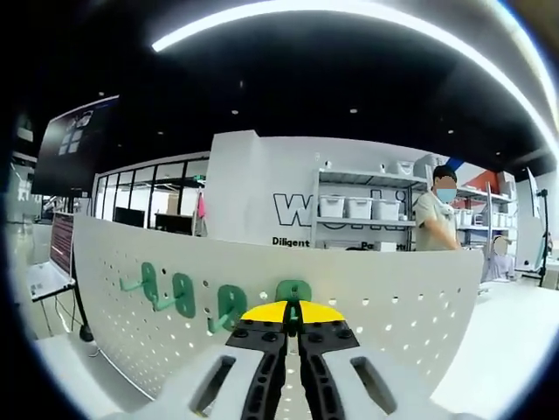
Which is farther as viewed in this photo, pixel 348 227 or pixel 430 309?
pixel 348 227

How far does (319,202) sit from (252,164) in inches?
48.42

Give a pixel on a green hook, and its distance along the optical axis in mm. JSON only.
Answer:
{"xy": [293, 291], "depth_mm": 120}

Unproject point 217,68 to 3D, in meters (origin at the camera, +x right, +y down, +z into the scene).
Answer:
(-0.873, -1.758, 1.575)

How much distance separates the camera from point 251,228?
8.729ft

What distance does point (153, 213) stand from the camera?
11.342 ft

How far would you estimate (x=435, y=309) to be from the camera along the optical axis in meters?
0.11

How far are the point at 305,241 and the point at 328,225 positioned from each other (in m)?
0.40

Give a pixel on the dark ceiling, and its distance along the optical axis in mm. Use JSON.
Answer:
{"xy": [289, 79], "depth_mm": 1819}

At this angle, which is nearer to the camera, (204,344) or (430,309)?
(430,309)

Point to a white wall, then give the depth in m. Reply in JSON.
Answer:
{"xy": [263, 188], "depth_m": 2.711}

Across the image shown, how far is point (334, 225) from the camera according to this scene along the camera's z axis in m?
2.52

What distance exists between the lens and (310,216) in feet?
8.59

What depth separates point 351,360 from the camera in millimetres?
51

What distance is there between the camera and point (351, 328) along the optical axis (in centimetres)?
11.8

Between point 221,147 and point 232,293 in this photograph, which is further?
point 221,147

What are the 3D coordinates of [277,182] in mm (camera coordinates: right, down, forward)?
(-194, -482, 2700)

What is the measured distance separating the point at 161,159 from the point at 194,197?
163.1cm

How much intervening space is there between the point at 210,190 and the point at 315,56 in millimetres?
2303

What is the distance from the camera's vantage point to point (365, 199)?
6.529 feet

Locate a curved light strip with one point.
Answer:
(349, 7)
